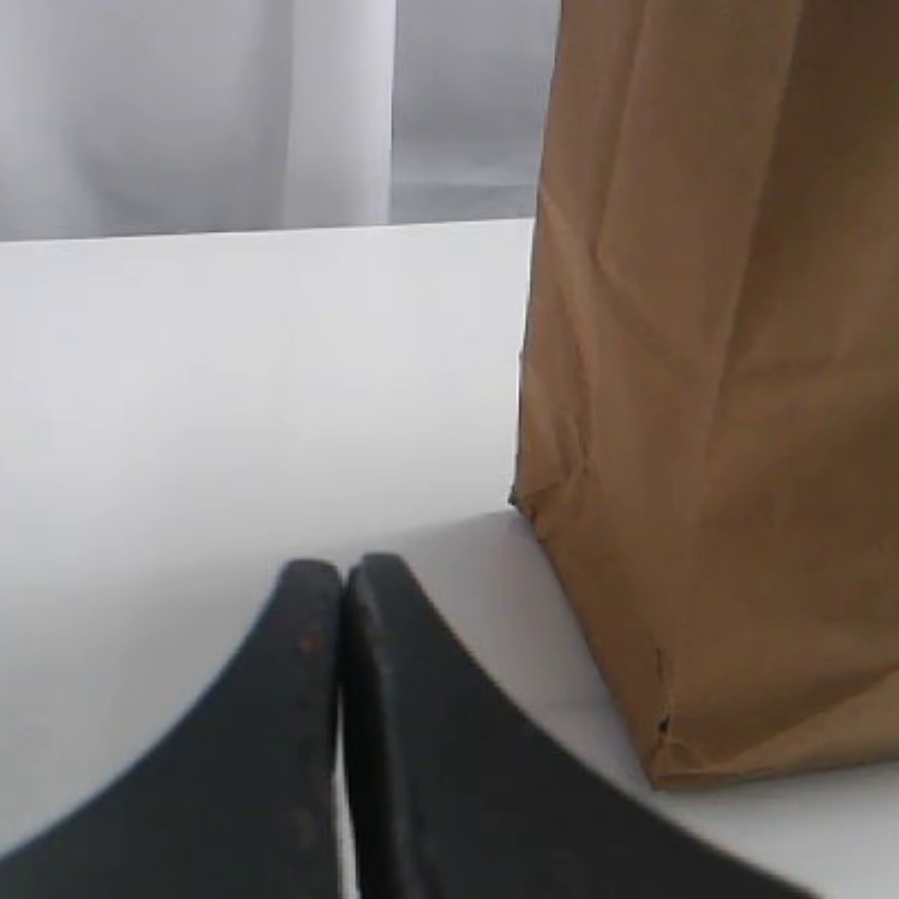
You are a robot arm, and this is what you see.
The separation between the fingertips and the bag at (786,327) measures 16.4 cm.
